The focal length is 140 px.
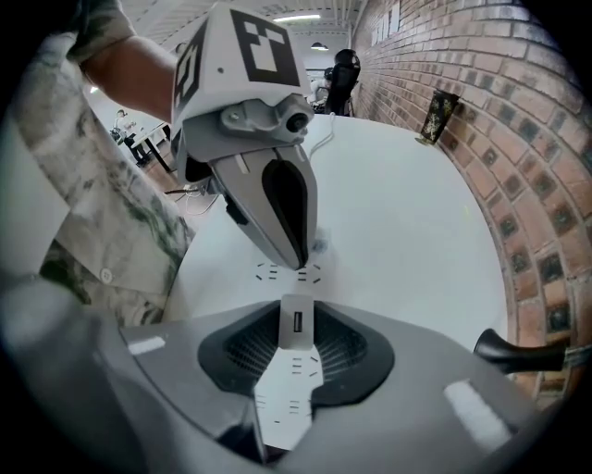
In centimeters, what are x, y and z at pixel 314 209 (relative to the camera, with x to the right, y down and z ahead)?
(1.8, -2.4, 14.0)

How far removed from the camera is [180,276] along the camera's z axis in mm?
171

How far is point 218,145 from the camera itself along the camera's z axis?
84 mm

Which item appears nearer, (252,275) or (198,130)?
(198,130)

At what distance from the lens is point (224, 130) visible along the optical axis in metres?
0.081

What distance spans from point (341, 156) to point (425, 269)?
26.5 cm

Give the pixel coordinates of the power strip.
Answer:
[289, 271]

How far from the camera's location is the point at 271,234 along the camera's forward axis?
0.115 meters

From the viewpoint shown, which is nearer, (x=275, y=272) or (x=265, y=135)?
(x=265, y=135)

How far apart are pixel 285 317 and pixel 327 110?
5.582 feet

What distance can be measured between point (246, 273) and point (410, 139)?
59.8cm

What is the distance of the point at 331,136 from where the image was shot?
334mm

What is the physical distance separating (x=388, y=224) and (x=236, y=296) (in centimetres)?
23.2

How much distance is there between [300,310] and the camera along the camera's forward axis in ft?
0.256

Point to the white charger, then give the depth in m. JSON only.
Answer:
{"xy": [296, 319], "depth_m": 0.075}

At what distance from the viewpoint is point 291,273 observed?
16.0 cm

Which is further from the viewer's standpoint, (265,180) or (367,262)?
(367,262)

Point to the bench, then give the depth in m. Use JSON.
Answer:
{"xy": [416, 205], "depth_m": 0.202}

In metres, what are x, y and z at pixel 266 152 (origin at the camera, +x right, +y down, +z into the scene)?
(-0.027, -0.071, 0.110)

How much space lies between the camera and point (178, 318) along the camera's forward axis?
14.3 cm
